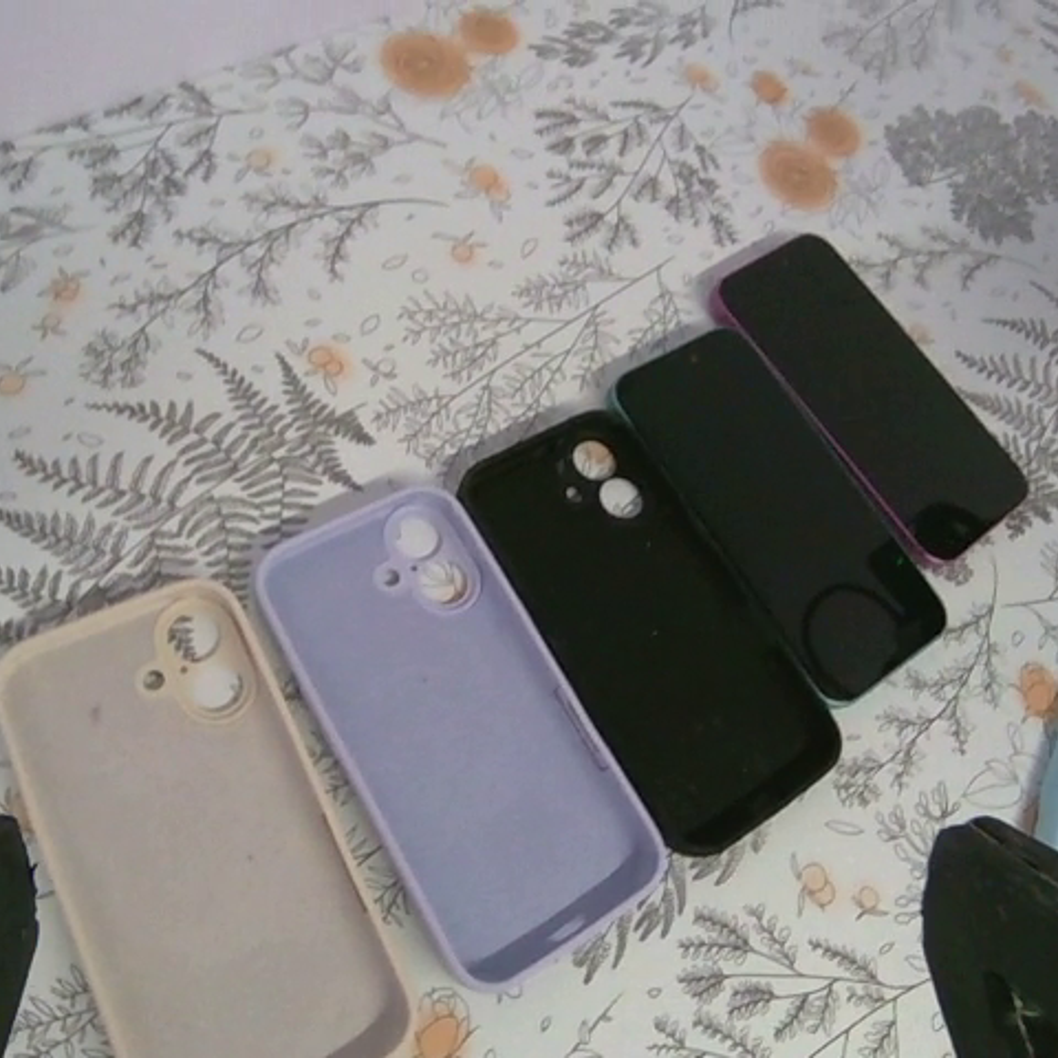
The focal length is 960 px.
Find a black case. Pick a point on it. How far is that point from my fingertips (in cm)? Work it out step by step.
Where the fingertips would meet: pixel (480, 871), depth ≈ 9.5 cm
Black case: pixel (708, 715), depth ≈ 32.6 cm
Forward = object depth − fingertip depth = 32.6 − 9.5 = 23.1 cm
Right of the fingertips ≈ 8.2 cm
Down from the fingertips ≈ 3.0 cm
Distance = √(forward² + right² + down²) = √(23.1² + 8.2² + 3.0²) = 24.7 cm
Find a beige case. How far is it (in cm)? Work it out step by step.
Position in the image: (241, 968)
Opposite edges: (63, 906), (323, 803)
Size in pixels = √((323 − 63)² + (906 − 803)²) = 280 px
Actual size ≈ 7.7 cm
Distance = focal length × actual size ÷ size in pixels = 960 × 7.7 ÷ 280 = 26.4 cm
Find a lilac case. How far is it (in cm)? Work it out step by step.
Position in the image: (519, 838)
Opposite edges: (327, 522), (578, 942)
Size in pixels = √((578 − 327)² + (942 − 522)²) = 489 px
Actual size ≈ 15.3 cm
Distance = focal length × actual size ÷ size in pixels = 960 × 15.3 ÷ 489 = 30.0 cm
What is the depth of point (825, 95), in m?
0.476
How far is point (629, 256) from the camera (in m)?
0.404
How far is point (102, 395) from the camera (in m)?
0.326
